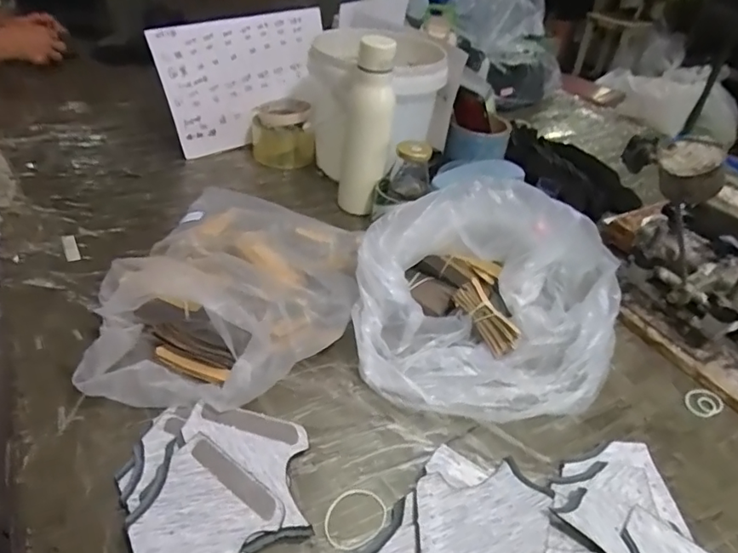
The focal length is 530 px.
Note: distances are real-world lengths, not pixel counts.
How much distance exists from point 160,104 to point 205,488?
2.705ft

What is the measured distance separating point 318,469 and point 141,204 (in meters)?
0.47

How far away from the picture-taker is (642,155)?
499 millimetres

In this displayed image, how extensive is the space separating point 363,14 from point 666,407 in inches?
33.54

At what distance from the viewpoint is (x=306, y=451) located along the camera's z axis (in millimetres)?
465

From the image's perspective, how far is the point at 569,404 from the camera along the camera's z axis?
1.680ft

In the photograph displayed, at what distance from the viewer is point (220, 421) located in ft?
1.53

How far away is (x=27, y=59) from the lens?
3.460 ft

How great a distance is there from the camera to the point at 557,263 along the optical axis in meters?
0.59

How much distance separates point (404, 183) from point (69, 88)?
70.1 centimetres

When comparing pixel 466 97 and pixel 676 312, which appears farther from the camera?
pixel 466 97

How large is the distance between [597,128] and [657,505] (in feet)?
3.02

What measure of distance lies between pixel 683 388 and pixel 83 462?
1.922ft

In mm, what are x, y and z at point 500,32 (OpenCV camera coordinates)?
(275, -507, 1113)

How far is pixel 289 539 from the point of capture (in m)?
0.40

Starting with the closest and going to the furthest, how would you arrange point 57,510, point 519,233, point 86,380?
1. point 57,510
2. point 86,380
3. point 519,233

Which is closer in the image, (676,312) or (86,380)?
(86,380)

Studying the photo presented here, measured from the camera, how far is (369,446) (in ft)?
1.57

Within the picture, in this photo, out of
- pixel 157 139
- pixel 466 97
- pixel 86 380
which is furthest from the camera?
pixel 157 139

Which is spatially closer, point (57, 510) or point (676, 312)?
point (57, 510)

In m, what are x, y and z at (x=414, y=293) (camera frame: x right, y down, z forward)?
(0.054, 0.020, 0.634)

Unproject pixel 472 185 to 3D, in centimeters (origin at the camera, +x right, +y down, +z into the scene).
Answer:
(10.8, -9.5, 55.5)

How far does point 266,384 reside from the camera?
0.49m
